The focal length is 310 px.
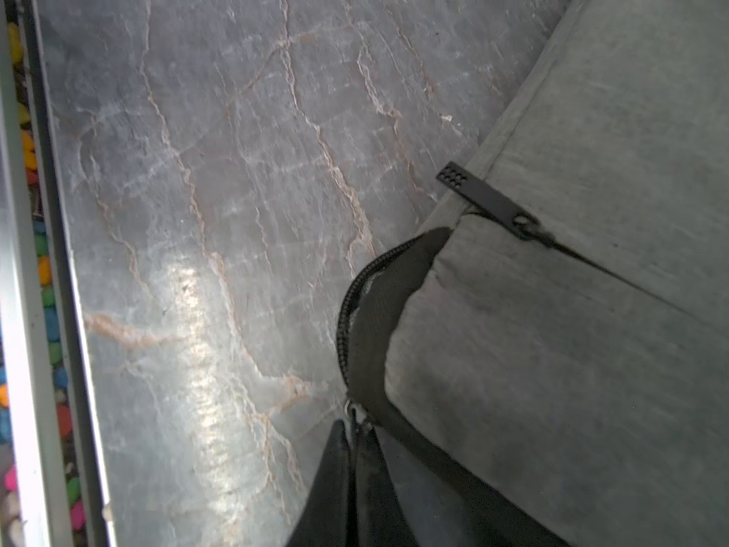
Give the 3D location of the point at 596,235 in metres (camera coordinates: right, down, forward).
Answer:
(0.094, -0.014, 0.131)

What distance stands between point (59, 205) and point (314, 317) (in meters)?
0.127

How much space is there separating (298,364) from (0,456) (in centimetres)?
12.5

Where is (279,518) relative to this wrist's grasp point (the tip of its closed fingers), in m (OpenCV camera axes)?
(-0.030, 0.046, 0.030)

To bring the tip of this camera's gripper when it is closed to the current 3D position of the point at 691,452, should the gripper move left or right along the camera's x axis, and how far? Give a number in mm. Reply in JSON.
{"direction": "right", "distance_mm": 112}

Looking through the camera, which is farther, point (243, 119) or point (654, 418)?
point (243, 119)

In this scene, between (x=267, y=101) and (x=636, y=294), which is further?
(x=267, y=101)

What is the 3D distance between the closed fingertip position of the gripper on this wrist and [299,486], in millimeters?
53

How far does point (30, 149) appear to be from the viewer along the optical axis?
13.5cm

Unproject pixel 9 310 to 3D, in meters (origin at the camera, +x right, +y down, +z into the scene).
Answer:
(-0.153, 0.015, 0.122)

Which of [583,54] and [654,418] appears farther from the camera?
[583,54]

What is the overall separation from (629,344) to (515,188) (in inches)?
2.91

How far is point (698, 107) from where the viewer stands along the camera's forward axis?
13.5 cm

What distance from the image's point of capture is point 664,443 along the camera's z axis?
110 mm

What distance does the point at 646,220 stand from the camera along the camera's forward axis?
0.425 feet

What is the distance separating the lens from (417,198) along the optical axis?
0.513 feet

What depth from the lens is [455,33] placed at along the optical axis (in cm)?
17.6

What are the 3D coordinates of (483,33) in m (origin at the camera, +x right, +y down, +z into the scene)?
(0.067, -0.128, 0.178)

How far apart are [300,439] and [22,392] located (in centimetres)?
11.7

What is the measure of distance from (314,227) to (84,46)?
145 mm

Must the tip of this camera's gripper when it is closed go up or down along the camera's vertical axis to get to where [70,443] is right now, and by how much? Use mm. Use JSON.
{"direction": "down", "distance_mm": 19}

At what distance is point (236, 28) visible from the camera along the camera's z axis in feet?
0.513

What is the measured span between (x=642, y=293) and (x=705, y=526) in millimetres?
68

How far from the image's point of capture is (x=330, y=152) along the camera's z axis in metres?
0.154

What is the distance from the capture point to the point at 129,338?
127 millimetres
